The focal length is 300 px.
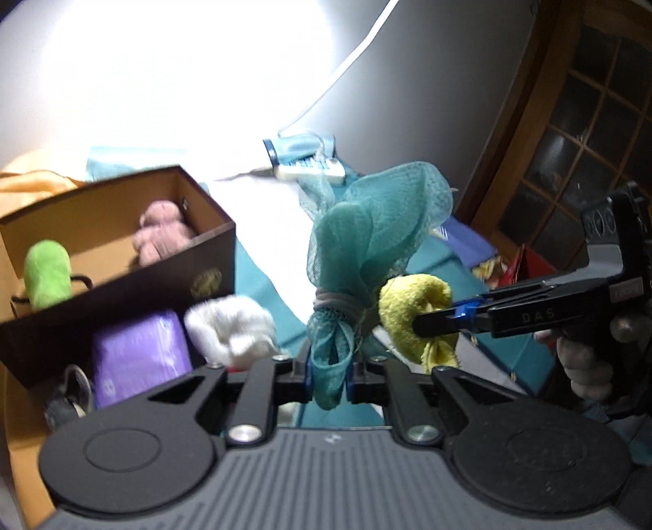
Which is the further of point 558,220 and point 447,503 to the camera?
point 558,220

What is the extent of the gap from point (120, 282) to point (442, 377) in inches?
10.60

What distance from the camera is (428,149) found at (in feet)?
3.698

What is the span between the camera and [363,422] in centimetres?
29.8

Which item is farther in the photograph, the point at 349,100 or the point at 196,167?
the point at 349,100

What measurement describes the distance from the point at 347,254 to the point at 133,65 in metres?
0.639

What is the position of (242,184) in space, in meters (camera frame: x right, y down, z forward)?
(-0.202, -0.186, 0.614)

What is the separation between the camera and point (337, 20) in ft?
1.905

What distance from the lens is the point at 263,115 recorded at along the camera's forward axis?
2.184 feet

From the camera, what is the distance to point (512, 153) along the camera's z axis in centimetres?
134.3

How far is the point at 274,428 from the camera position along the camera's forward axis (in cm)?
6.3

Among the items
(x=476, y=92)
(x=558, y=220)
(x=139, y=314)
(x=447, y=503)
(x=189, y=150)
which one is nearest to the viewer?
(x=447, y=503)

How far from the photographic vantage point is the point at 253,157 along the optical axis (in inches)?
25.74

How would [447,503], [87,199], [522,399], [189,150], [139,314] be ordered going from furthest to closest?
[189,150] → [87,199] → [139,314] → [522,399] → [447,503]

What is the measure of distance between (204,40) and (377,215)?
0.638m

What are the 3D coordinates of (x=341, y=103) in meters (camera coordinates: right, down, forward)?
(0.015, -0.477, 0.774)

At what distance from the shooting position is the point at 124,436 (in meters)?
0.047

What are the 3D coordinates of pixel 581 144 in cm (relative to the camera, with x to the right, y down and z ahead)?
(123.6, -63.7, 105.1)

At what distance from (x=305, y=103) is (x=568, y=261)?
60.16 inches

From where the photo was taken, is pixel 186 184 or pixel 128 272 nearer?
pixel 128 272

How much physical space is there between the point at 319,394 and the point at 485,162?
5.358 ft

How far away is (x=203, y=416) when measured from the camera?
67 mm

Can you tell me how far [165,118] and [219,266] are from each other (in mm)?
445
